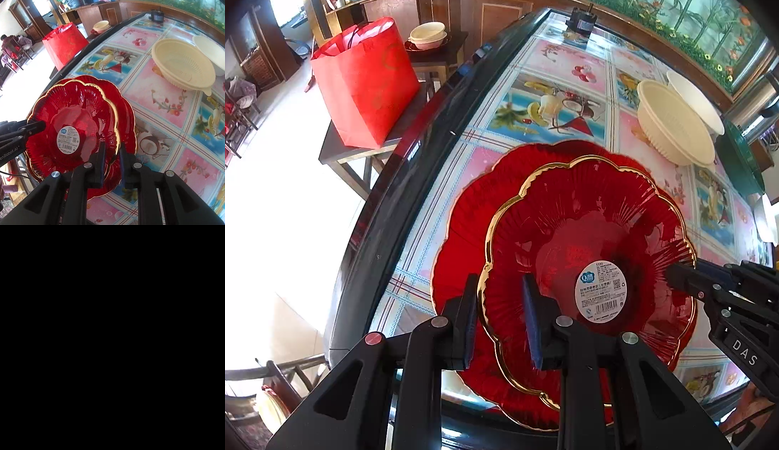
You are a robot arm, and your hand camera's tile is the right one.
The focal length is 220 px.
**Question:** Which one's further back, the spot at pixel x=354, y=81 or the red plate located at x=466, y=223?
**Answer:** the spot at pixel x=354, y=81

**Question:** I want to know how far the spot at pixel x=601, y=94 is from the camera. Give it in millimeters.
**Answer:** 244 mm

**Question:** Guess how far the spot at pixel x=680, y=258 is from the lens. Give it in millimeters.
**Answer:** 125 mm

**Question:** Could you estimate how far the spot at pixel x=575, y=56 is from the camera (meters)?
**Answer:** 0.278 m

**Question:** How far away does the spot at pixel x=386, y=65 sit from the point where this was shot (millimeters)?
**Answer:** 326 mm

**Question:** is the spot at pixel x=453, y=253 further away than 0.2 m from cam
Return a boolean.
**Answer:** false

